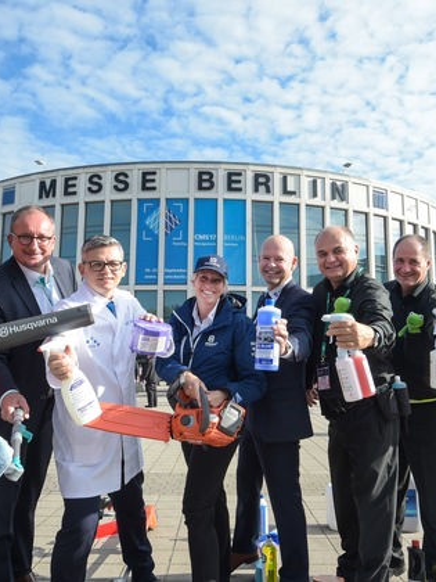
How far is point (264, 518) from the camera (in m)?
4.156
